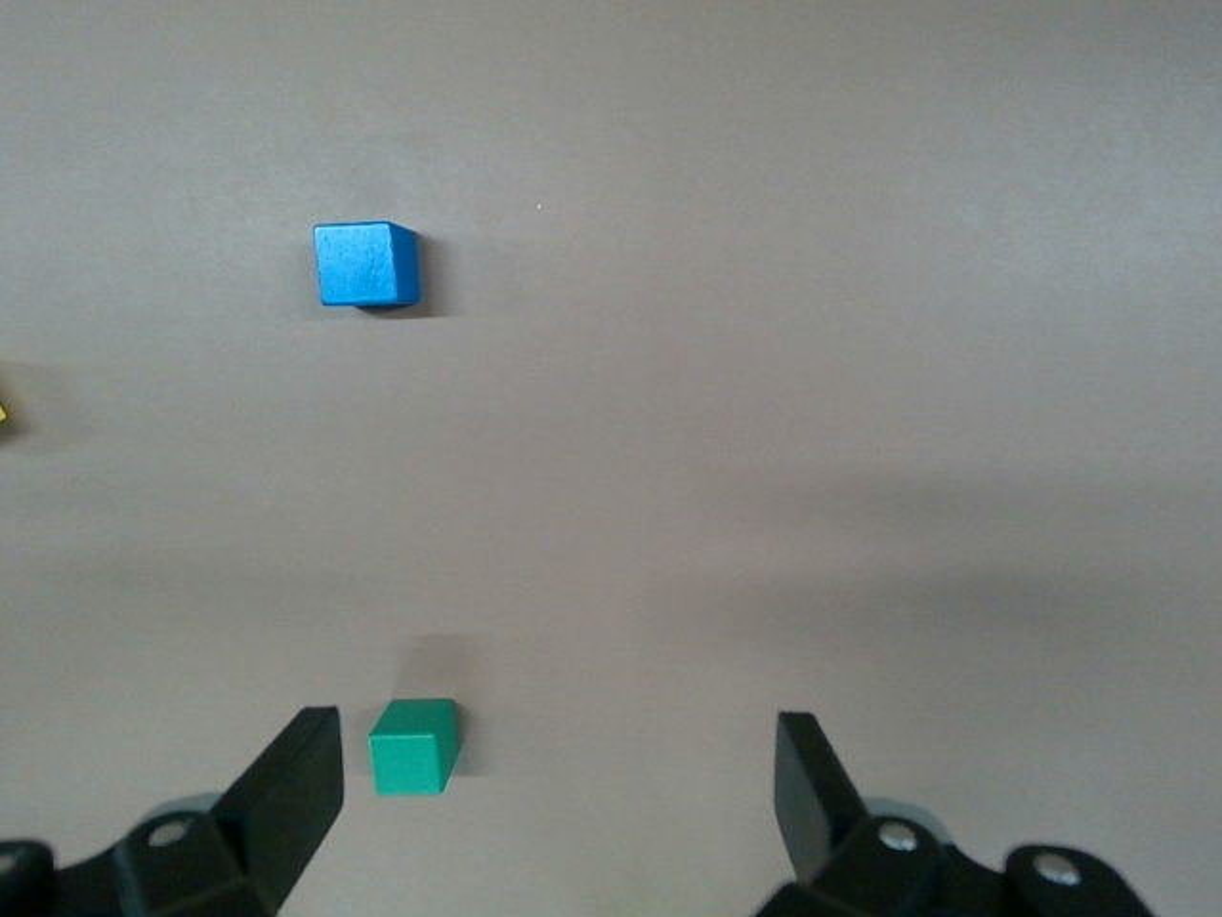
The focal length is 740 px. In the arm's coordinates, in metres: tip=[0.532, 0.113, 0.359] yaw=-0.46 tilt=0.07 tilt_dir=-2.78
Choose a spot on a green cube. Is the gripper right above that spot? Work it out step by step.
Green cube: pixel (413, 740)
Where the gripper would land: (619, 460)
Offset right in the picture ≈ -0.146 m
Offset up in the picture ≈ -0.192 m
Picture right, in the arm's axes = (cos(yaw), sin(yaw)) = (cos(-0.46), sin(-0.46)) = (0.896, -0.444)
Picture up, in the arm's axes = (-sin(yaw), cos(yaw)) = (0.444, 0.896)
Move = offset right × picture right + offset up × picture up = -0.146 × (0.896, -0.444) + (-0.192) × (0.444, 0.896) = (-0.216, -0.107) m
New position = tip + move = (0.532, 0.113) + (-0.216, -0.107) = (0.316, 0.006) m
Length of the move = √((-0.216)² + (-0.107)²) = 0.241 m
Lined up (within 0.02 m)? 0.241 ≥ 0.02, so no
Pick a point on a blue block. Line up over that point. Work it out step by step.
Blue block: pixel (367, 258)
Where the gripper would land: (619, 460)
Offset right in the picture ≈ -0.151 m
Offset up in the picture ≈ 0.136 m
Picture right, in the arm's axes = (cos(yaw), sin(yaw)) = (cos(-0.46), sin(-0.46)) = (0.896, -0.444)
Picture up, in the arm's axes = (-sin(yaw), cos(yaw)) = (0.444, 0.896)
Move = offset right × picture right + offset up × picture up = -0.151 × (0.896, -0.444) + 0.136 × (0.444, 0.896) = (-0.075, 0.189) m
New position = tip + move = (0.532, 0.113) + (-0.075, 0.189) = (0.457, 0.302) m
Length of the move = √((-0.075)² + 0.189²) = 0.203 m
Lined up before moving (within 0.02 m)? 0.203 ≥ 0.02, so no
